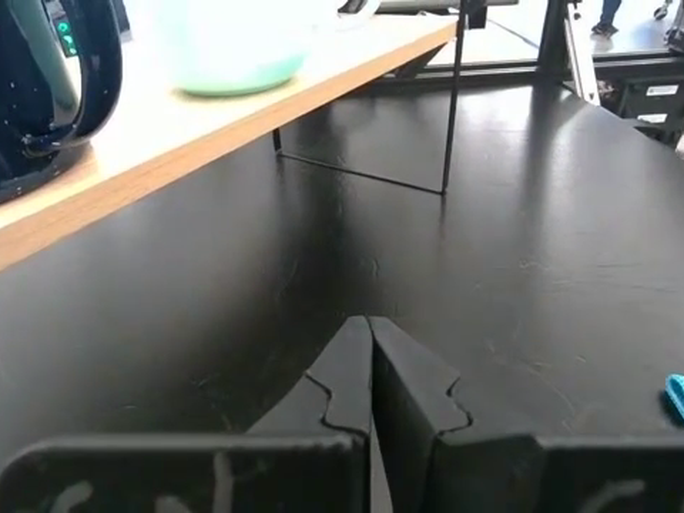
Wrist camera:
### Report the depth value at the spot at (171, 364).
265 mm, roughly.

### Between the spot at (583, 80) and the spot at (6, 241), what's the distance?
697 mm or so.

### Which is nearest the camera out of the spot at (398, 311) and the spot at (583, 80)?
The spot at (398, 311) sits closer.

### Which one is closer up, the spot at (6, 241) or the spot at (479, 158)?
It looks like the spot at (6, 241) is nearer.

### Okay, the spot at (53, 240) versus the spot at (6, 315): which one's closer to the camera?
The closer one is the spot at (53, 240).

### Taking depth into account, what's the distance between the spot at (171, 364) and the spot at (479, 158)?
Straight line: 362 mm.

